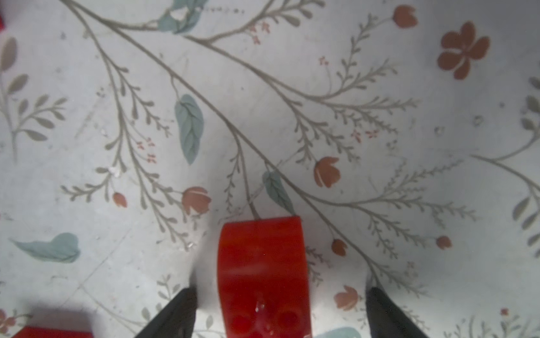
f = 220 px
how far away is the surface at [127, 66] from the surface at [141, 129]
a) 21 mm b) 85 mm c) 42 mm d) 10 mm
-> a)
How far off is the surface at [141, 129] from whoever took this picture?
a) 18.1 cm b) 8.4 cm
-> b)
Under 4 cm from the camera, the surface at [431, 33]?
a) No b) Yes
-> a)
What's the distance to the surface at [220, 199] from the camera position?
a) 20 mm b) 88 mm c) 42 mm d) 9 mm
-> b)
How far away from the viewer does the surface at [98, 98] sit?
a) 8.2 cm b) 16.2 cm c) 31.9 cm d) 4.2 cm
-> a)
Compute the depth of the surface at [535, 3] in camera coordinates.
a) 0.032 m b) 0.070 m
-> b)
